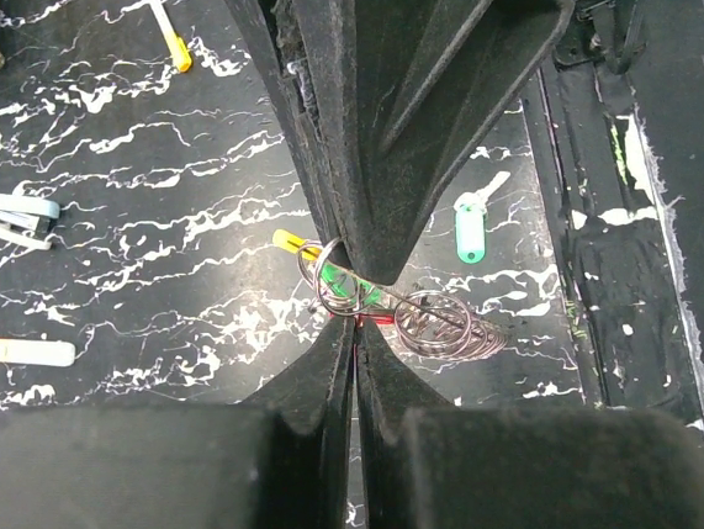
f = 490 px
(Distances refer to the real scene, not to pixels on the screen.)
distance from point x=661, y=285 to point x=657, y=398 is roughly 8.7 cm
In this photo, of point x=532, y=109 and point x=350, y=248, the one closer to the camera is point x=350, y=248.
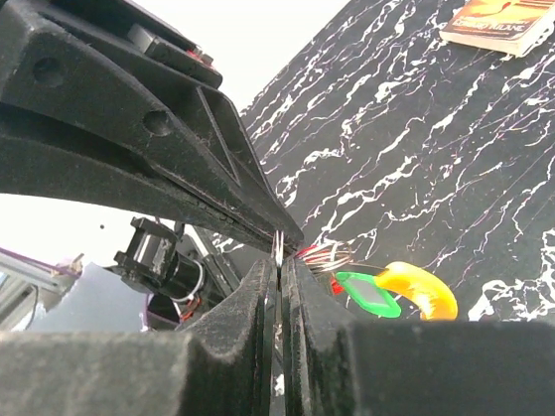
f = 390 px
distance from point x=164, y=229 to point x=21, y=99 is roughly 41.2 cm
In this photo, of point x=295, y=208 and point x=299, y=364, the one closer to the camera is point x=299, y=364.
